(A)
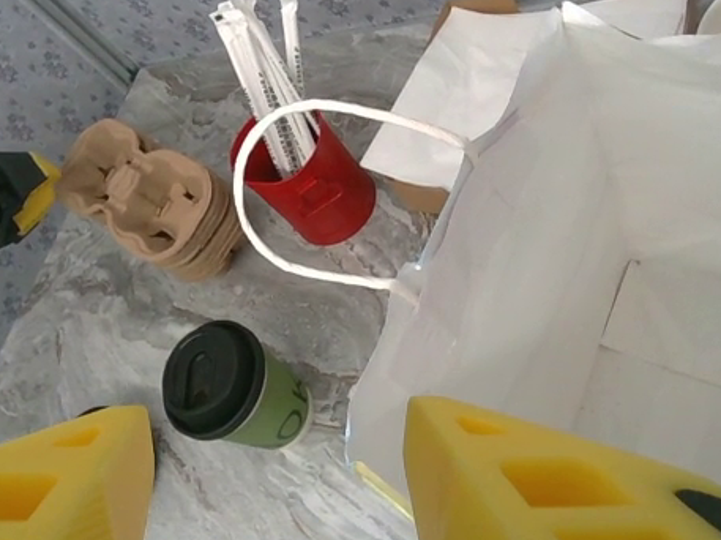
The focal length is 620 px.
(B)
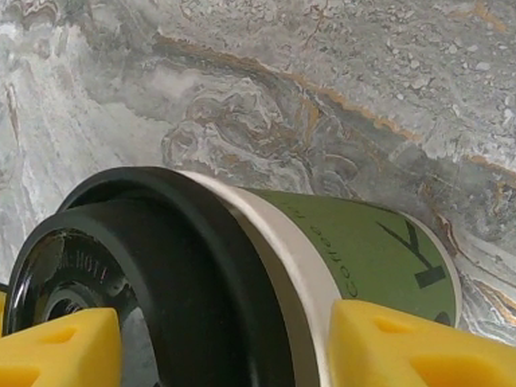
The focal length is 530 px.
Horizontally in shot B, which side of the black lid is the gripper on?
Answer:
right
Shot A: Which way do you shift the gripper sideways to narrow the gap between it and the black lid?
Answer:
left
